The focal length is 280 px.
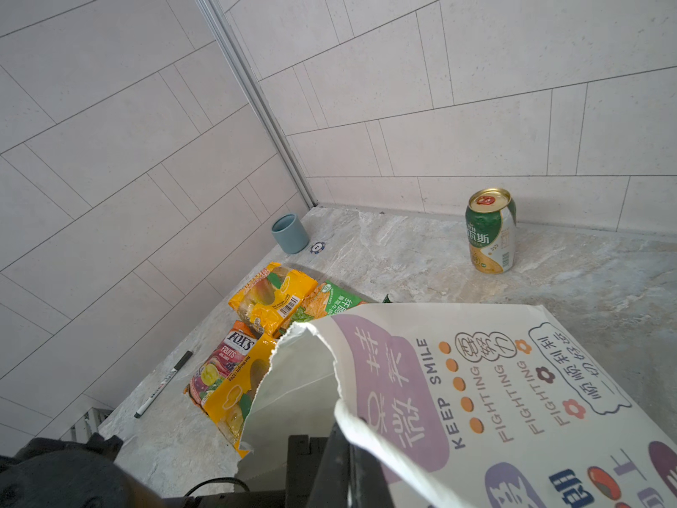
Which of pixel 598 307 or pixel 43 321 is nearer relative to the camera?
pixel 598 307

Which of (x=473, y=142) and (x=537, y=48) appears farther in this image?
(x=473, y=142)

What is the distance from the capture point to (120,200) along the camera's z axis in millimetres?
634

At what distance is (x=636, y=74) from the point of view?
12.90 inches

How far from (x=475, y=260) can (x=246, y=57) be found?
2.255ft

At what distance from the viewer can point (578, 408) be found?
0.154m

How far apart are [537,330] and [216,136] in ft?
2.525

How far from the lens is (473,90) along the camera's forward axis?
1.470 feet

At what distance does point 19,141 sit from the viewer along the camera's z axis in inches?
20.90

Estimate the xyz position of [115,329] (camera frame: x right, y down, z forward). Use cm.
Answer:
(-50.5, 16.2, 65.9)

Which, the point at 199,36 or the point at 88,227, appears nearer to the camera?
the point at 88,227

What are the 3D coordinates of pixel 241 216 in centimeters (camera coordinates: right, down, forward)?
(-26.7, -9.4, 81.2)

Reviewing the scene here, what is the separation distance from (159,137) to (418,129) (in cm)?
55.7

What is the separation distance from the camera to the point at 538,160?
1.461 ft

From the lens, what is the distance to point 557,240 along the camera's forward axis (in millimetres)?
438

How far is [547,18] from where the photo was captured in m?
0.349

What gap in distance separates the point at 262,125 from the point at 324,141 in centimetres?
19.2

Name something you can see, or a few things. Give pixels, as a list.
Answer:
- white cord handle [365, 432]
